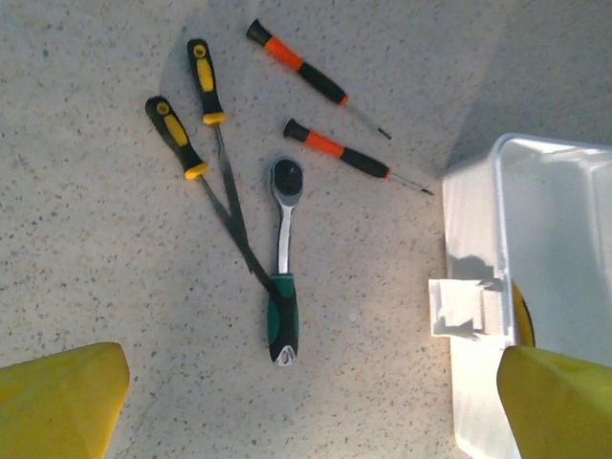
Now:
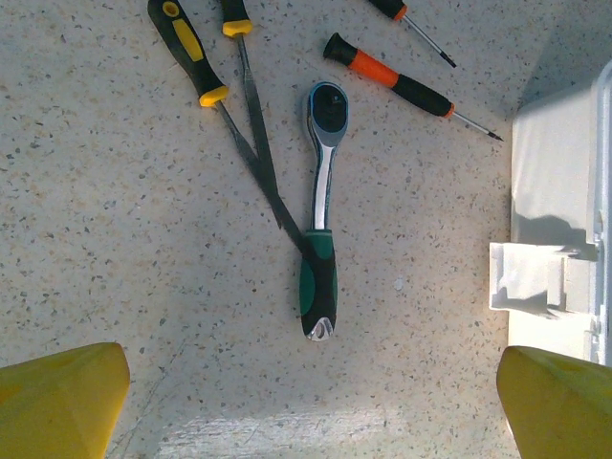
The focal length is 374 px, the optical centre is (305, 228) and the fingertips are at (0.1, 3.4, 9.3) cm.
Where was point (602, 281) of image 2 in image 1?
[508, 307]
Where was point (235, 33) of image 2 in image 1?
[213, 122]
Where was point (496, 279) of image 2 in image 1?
[436, 310]
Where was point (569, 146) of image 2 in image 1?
[479, 200]
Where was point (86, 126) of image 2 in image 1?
[95, 197]
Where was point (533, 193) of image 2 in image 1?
[459, 237]
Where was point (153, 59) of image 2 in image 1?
[148, 144]
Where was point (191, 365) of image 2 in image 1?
[177, 391]
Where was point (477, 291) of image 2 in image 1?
[421, 321]
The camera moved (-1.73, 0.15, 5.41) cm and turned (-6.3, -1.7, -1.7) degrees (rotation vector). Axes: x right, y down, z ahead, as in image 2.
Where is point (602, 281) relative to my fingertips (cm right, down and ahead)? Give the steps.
Match in image 1: (508, 307)
Lens distortion: small
Without the rotation = (508, 307) rotated by (6.3, 1.7, 1.7) degrees = (517, 272)
Shift in x = 517 − 602 = -85 px
Pixels from centre = 517 − 305 = 212 px
Depth = (focal length × move right − pixels from centre × move ahead) ÷ shift = (374 × (-1.73) − 212 × 5.41) ÷ (-85) = (-647.02 − 1146.92) ÷ (-85) = -1793.94 ÷ (-85) = 21.1 cm
Right of the camera ≈ 17.0 cm
Down from the camera ≈ 3.0 cm
Offset = (right, down, depth) − fingertips = (17.0, 3.0, 21.1) − (0.1, 3.4, 9.3) = (16.9, -0.4, 11.8) cm
Between the fingers? no
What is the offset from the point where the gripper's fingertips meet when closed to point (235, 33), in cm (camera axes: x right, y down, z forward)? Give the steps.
Match in image 1: (213, 122)
Lens distortion: small
Without the rotation = (213, 122) rotated by (6.3, 1.7, 1.7) degrees = (225, 74)
Shift in y = 74 − 33 = 41 px
Pixels from centre = 74 − 228 = -154 px
Depth = (focal length × move down − pixels from centre × move ahead) ÷ shift = (374 × 0.15 − (-154) × 5.41) ÷ 41 = (56.1 − (-833.14)) ÷ 41 = 889.24 ÷ 41 = 21.7 cm
Right of the camera = (x − centre x) × depth ÷ focal length = (235 − 305) × 21.7 ÷ 374 = -4.1 cm
Down from the camera = (y − centre y) × depth ÷ focal length = (33 − 228) × 21.7 ÷ 374 = -11.3 cm
Offset = (right, down, depth) − fingertips = (-4.1, -11.3, 21.7) − (0.1, 3.4, 9.3) = (-4.2, -14.7, 12.4) cm
Between the fingers? no
